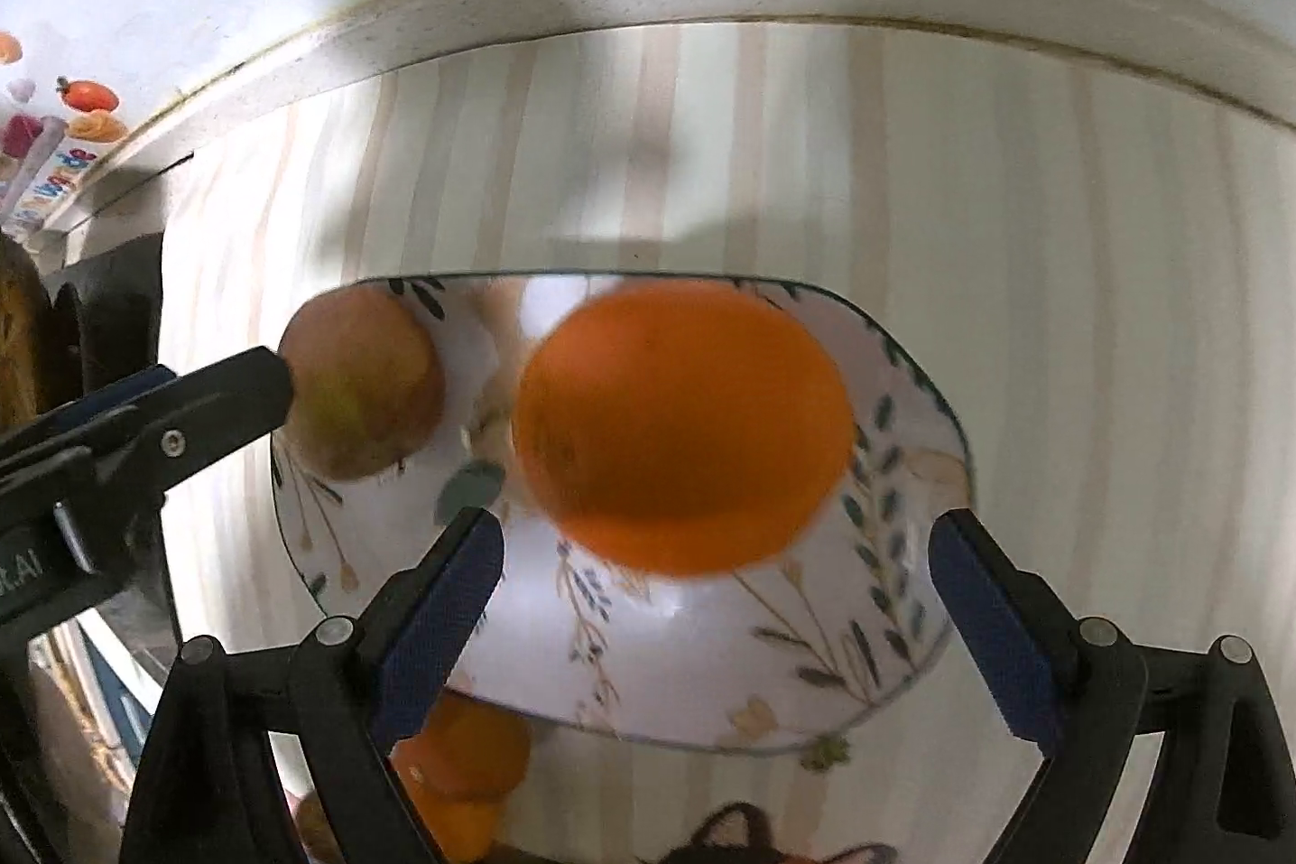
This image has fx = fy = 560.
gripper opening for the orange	75 millimetres.
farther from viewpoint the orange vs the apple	The apple.
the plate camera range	176 millimetres.
